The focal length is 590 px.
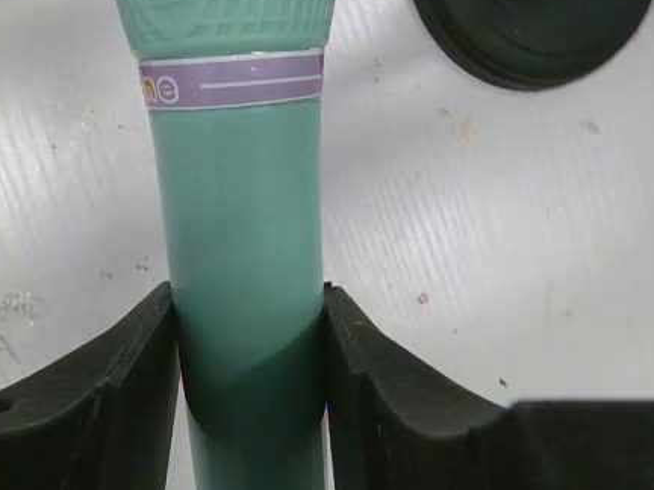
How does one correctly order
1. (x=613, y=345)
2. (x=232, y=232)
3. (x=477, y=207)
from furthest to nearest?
1. (x=613, y=345)
2. (x=477, y=207)
3. (x=232, y=232)

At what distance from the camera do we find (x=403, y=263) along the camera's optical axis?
246 millimetres

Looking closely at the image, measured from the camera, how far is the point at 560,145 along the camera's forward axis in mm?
261

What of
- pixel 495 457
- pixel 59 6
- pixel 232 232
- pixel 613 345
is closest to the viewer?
pixel 495 457

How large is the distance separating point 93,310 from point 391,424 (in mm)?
173

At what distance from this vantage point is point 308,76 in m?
0.108

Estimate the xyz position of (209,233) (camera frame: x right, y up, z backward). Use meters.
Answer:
(-0.022, 0.002, -0.111)

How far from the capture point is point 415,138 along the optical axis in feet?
0.793

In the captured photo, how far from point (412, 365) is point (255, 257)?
3.6cm

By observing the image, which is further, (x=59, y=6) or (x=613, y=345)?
(x=613, y=345)

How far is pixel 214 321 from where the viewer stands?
11.8cm

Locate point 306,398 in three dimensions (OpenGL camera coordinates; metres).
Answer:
(-0.005, -0.033, -0.130)

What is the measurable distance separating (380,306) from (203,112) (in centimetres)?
15.7

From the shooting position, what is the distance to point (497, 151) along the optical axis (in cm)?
25.3

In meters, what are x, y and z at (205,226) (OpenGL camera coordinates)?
(-0.023, 0.004, -0.111)

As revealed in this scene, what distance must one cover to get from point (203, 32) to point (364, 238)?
0.152m

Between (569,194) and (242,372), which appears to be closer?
(242,372)

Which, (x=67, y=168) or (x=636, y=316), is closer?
(x=67, y=168)

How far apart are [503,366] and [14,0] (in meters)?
0.241

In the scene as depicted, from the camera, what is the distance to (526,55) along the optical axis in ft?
0.784

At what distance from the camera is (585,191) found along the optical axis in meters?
0.267

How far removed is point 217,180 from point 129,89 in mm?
122

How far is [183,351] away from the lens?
5.03 inches
